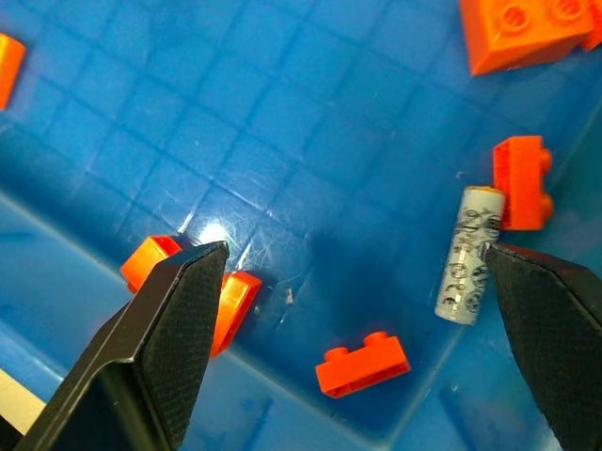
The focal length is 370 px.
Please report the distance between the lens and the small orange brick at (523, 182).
12.3 centimetres.

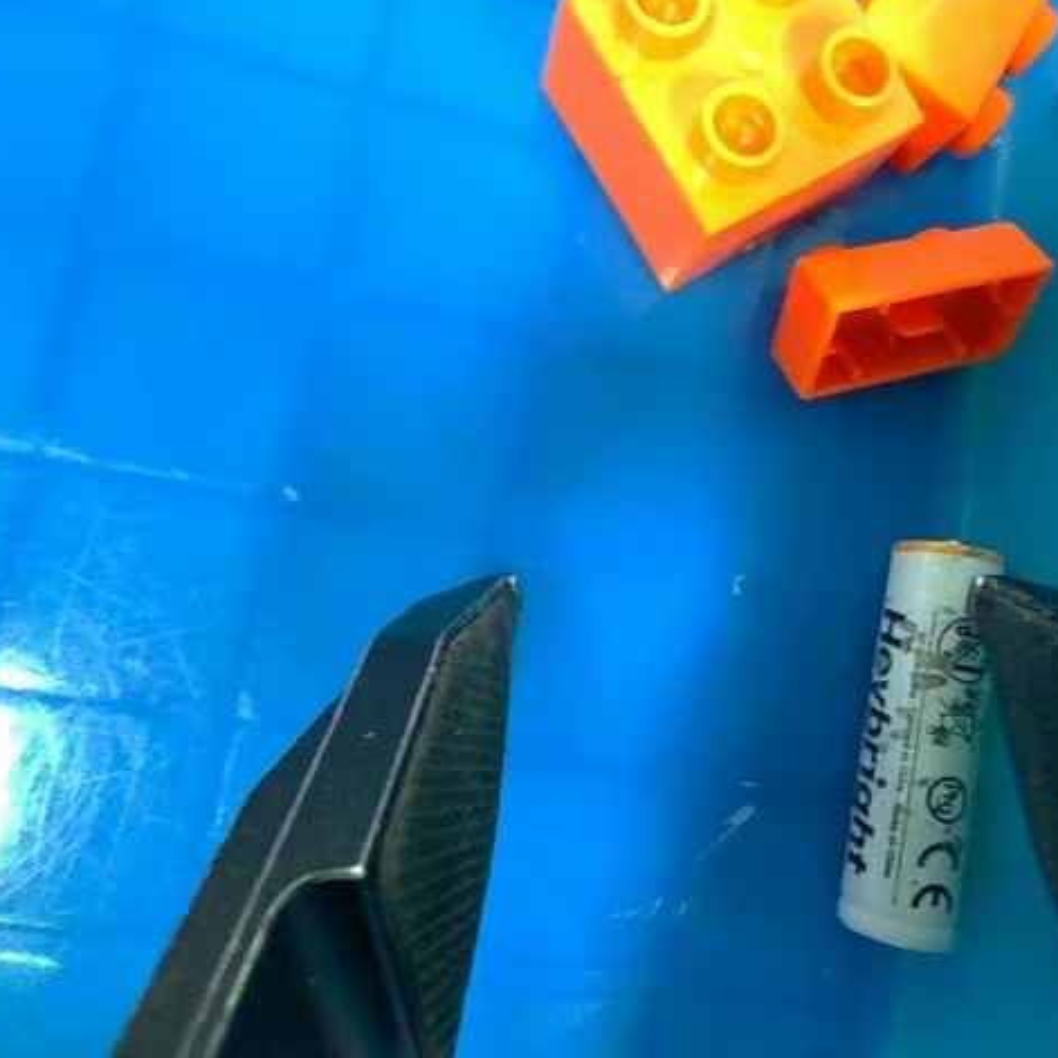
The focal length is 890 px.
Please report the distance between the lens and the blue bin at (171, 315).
11.4 centimetres.

